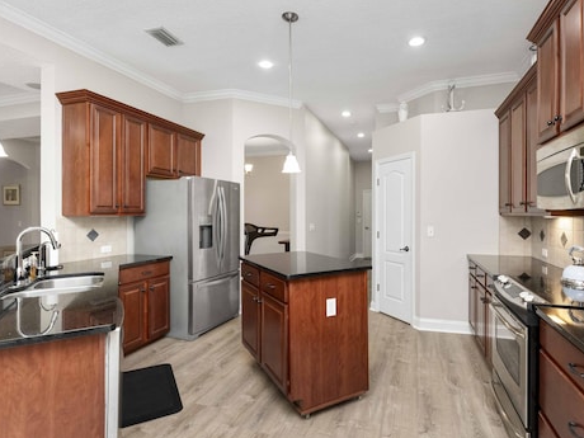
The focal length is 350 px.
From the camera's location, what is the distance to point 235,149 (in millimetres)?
4768

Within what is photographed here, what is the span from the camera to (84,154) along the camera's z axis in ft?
11.1

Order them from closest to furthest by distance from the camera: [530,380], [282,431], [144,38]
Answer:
1. [530,380]
2. [282,431]
3. [144,38]

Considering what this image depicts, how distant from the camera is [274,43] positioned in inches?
134

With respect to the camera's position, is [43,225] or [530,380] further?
[43,225]

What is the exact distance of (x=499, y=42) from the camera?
317cm

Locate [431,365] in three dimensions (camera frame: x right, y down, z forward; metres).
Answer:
(1.28, 1.33, 3.07)

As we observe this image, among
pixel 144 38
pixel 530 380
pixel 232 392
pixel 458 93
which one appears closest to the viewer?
pixel 530 380

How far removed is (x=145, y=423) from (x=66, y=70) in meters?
3.19

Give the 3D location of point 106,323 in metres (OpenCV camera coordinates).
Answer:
(-0.78, 0.44, 1.54)

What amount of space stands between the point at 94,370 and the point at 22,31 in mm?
3054

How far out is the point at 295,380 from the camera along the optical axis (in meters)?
2.33

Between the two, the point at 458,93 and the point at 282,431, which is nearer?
the point at 282,431

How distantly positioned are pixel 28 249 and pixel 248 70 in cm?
277

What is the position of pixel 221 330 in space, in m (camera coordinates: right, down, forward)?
(-0.80, 1.31, 4.13)

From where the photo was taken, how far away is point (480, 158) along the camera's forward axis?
3728 millimetres

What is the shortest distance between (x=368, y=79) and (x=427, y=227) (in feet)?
6.40

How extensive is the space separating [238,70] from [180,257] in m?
2.23

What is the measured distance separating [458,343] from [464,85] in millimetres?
3007

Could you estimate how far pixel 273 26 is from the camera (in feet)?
10.1

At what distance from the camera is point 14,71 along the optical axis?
345 centimetres

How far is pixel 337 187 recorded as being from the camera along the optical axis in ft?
24.2
